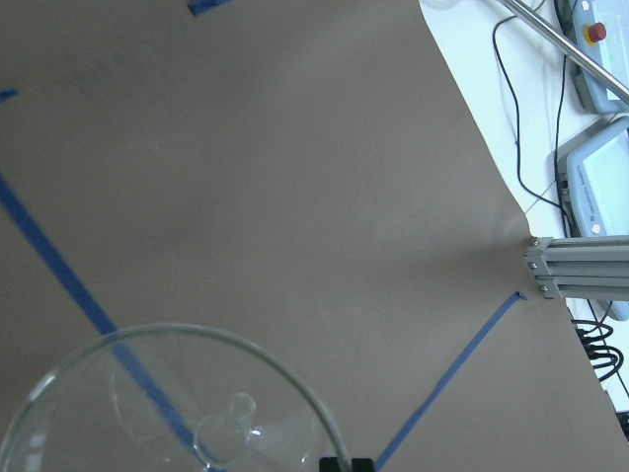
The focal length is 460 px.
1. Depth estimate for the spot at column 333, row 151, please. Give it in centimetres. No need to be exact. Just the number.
36
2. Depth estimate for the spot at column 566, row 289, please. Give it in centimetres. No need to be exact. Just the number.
48
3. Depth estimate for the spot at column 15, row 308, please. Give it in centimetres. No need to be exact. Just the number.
23
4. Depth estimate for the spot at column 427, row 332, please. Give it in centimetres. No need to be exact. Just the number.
40
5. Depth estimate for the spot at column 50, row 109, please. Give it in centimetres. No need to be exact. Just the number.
25
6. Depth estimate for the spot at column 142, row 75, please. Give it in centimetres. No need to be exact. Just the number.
28
